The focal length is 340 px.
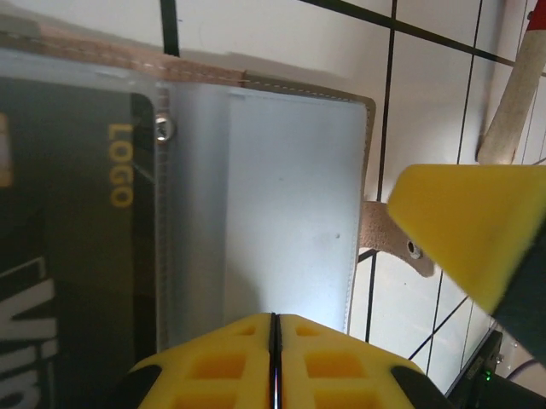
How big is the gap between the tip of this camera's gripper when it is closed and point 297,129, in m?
0.06

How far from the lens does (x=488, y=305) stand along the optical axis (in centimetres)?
7.5

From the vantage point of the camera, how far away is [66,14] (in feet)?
0.20

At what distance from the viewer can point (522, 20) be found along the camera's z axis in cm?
25.6

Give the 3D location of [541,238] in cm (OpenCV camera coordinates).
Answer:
(5.6, 0.7, 6.9)

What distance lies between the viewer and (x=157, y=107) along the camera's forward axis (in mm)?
67

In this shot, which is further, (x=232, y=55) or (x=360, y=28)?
(x=360, y=28)

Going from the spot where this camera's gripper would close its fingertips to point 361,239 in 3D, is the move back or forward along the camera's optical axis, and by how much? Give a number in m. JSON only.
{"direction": "forward", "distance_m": 0.050}

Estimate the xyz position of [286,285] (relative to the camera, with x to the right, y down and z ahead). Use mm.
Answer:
(5, 25, 106)

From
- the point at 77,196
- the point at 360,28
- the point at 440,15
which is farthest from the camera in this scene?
the point at 440,15

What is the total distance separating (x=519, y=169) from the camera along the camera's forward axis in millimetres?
73

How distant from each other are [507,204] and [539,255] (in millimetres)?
12

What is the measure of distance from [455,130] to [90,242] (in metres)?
0.21

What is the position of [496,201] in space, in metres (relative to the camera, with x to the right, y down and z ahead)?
(0.051, -0.001, 0.075)

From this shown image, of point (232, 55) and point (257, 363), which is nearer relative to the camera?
point (257, 363)

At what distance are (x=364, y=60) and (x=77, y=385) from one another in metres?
0.13

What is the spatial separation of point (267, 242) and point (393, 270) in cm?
11.4

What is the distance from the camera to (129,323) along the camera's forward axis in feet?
0.23

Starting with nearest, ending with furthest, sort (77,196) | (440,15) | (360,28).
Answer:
(77,196) < (360,28) < (440,15)

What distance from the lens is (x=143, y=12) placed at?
7.1 cm

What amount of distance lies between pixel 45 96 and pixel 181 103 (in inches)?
0.98

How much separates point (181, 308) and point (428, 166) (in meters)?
0.07

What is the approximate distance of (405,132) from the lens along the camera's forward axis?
0.16 meters

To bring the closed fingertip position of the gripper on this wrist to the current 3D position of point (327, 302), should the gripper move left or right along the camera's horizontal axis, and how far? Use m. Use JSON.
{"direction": "right", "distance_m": 0.019}

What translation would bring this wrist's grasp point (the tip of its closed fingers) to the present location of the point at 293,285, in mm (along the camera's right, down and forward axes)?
(6, -9, 15)

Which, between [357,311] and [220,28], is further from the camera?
[357,311]

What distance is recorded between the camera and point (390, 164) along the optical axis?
0.517ft
